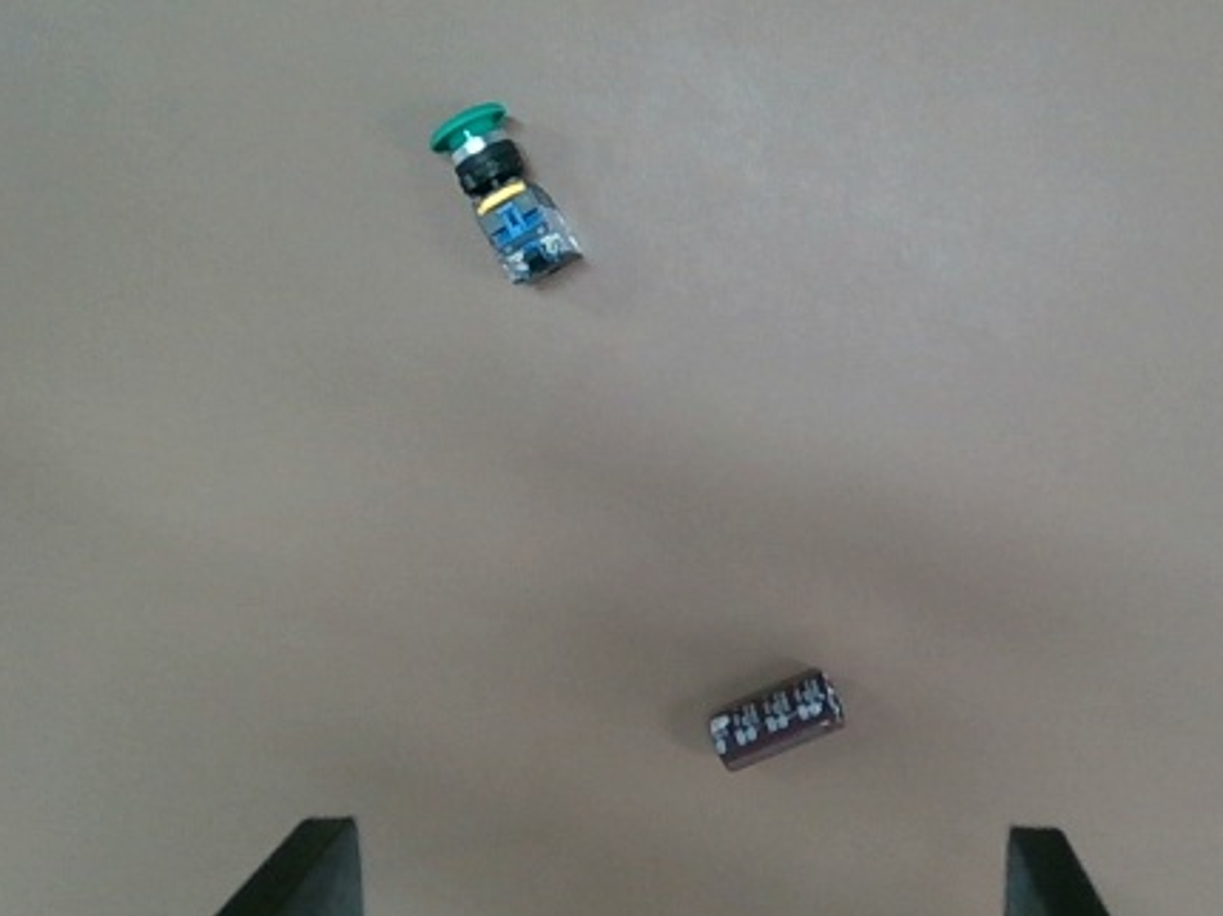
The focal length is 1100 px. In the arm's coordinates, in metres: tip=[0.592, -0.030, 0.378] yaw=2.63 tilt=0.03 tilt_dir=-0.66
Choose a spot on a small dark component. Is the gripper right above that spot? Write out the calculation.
Small dark component: at (794, 712)
Spot straight below the gripper: (764, 489)
Error right in the picture ≈ 0.014 m
Error up in the picture ≈ -0.105 m
Picture right, in the arm's axes = (cos(yaw), sin(yaw)) = (cos(2.63), sin(2.63)) = (-0.872, 0.490)
Picture up, in the arm's axes = (-sin(yaw), cos(yaw)) = (-0.490, -0.872)
Move = error right * picture right + error up * picture up = 0.014 * (-0.872, 0.490) + (-0.105) * (-0.490, -0.872) = (0.039, 0.098) m
Goal = tip + move = (0.592, -0.030) + (0.039, 0.098) = (0.631, 0.068) m
Distance to move = sqrt(0.039^2 + 0.098^2) = 0.105 m
Lined up (within 0.02 m)? 0.105 >= 0.02, so no
